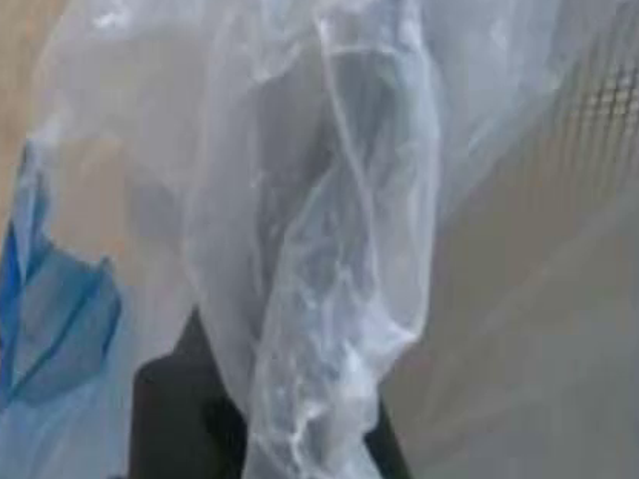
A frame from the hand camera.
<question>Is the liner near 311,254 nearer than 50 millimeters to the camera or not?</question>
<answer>No</answer>
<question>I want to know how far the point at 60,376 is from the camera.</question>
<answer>About 164 millimeters from the camera.</answer>
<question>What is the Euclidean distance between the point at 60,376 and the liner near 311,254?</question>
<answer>Close to 83 millimeters.</answer>
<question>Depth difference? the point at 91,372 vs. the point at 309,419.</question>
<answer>Around 63 millimeters deeper.</answer>
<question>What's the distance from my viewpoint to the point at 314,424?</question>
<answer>Roughly 102 millimeters.</answer>
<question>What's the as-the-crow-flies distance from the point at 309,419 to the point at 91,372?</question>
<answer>They're about 81 millimeters apart.</answer>
